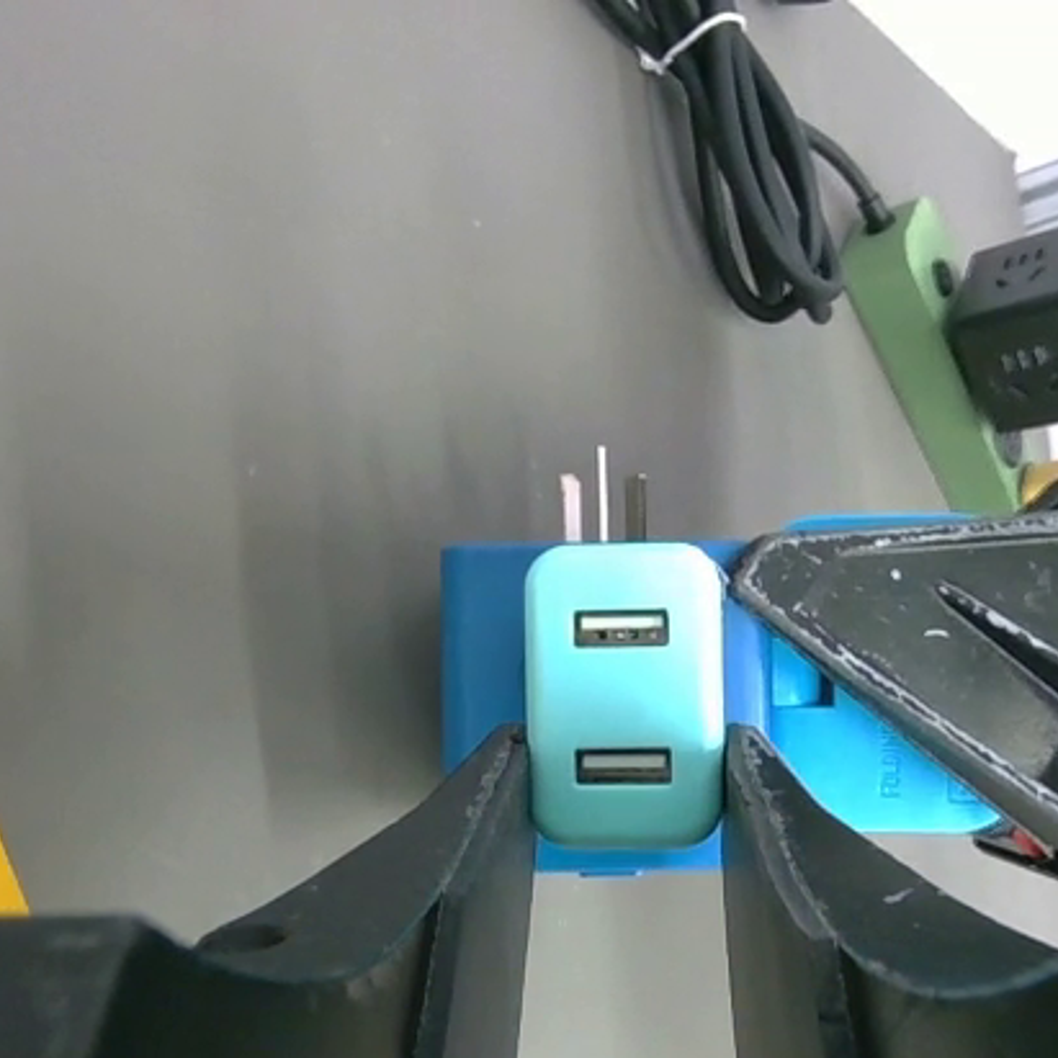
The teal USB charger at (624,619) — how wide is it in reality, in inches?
1.0 in

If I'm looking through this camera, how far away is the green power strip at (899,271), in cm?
39.8 cm

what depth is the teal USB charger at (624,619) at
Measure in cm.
12.8 cm

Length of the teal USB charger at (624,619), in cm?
3.9 cm

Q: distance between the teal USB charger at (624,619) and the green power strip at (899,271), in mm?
323 mm

